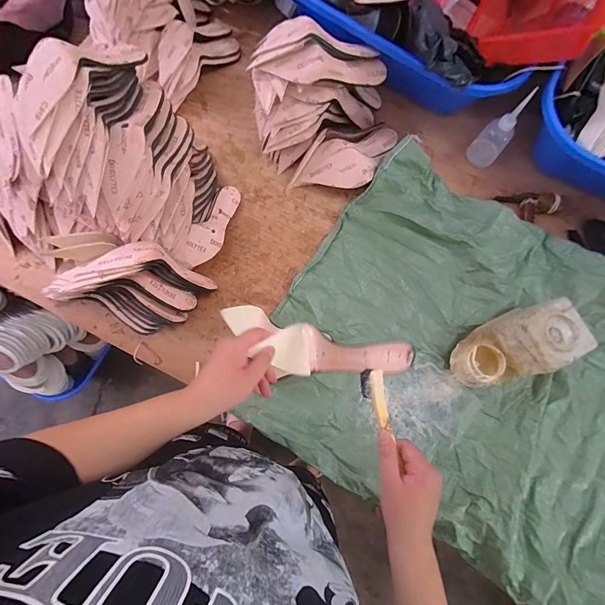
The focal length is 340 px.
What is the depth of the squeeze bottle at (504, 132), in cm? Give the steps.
Opposite edges: (538, 85), (471, 165)
True size ~ 22.3 cm
Size in the image = sqrt((538 - 471)**2 + (165 - 85)**2) = 104 px
Depth = focal length * true size / size in the image = 340 * 22.3 / 104 = 72.9 cm
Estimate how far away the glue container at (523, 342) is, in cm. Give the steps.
Opposite edges: (448, 362), (588, 327)
True size ~ 26.9 cm
Size in the image = sqrt((588 - 448)**2 + (362 - 327)**2) = 144 px
Depth = focal length * true size / size in the image = 340 * 26.9 / 144 = 63.5 cm
